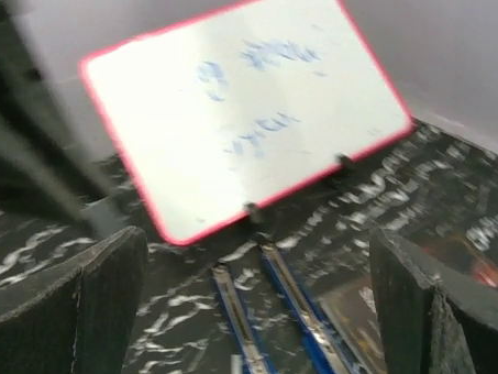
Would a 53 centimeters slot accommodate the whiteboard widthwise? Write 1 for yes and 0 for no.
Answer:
1
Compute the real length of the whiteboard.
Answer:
around 41.0 centimeters
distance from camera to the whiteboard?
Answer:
around 69.0 centimeters
